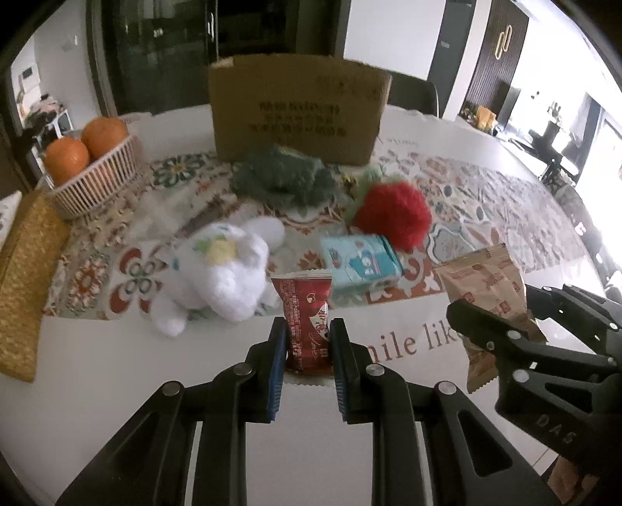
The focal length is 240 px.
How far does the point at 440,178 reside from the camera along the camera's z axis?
36.3 centimetres

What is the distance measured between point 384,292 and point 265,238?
127 millimetres

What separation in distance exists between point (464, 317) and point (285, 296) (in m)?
0.10

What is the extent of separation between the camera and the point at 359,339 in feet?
0.65

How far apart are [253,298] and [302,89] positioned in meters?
0.25

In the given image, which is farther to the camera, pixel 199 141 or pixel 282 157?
pixel 199 141

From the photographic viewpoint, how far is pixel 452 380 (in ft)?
0.58

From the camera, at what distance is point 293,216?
27.4cm

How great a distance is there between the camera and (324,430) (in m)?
0.15

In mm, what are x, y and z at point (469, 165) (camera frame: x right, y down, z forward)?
(369, -228, 424)

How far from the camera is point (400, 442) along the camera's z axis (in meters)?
0.04

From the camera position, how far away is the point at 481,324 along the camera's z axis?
0.311 ft

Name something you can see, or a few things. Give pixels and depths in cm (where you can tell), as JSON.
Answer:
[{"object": "white plush toy", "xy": [222, 272], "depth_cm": 15.2}, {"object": "cardboard box", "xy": [299, 112], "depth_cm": 26.8}, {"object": "light blue tissue pack", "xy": [360, 264], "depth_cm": 20.9}, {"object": "woven yellow box", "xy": [23, 280]}, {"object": "dark green plush", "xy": [284, 178], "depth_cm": 26.4}, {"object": "red snack packet", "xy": [305, 311], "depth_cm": 11.7}]

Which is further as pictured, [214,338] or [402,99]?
[402,99]

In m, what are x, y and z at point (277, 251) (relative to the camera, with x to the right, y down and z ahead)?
(-0.031, -0.014, 0.245)

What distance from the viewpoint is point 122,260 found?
0.22 metres

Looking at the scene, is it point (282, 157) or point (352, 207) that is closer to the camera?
point (352, 207)

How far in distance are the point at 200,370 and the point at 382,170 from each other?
14.36 inches
